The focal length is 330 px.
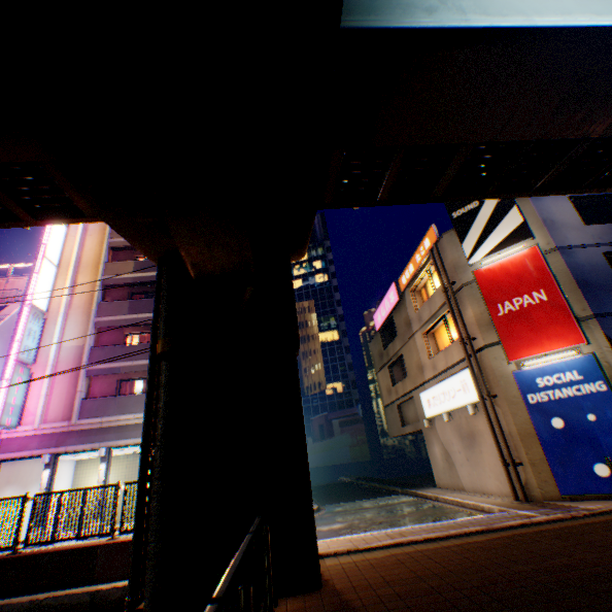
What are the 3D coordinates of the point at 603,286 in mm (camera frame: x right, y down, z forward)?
(11323, -742, 12725)

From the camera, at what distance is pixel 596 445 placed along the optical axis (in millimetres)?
11253

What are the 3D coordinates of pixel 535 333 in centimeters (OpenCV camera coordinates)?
(901, 106, 1313)

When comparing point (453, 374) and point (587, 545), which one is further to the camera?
point (453, 374)

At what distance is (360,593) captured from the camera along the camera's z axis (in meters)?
5.40

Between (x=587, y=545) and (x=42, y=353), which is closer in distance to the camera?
(x=587, y=545)

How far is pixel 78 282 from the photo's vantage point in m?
22.3

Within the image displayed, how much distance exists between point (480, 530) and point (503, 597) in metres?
3.99

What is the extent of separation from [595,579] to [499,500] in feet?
31.3

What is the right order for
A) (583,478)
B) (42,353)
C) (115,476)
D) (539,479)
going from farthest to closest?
(115,476) → (42,353) → (539,479) → (583,478)

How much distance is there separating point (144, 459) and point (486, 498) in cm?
1378

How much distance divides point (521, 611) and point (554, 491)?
9.87 m

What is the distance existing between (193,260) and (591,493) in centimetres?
1436

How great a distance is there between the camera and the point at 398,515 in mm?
13770

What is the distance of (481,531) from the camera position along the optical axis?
8.14 meters

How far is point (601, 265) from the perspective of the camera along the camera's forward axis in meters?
13.2

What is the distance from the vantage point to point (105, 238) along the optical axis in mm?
23598

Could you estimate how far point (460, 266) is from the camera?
622 inches

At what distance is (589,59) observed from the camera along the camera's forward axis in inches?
225

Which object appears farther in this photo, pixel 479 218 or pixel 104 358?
pixel 104 358

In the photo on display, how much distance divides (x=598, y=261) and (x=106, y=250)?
1092 inches

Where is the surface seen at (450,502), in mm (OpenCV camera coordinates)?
(6469, 8781, 15021)

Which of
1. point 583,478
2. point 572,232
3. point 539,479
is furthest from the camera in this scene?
point 572,232
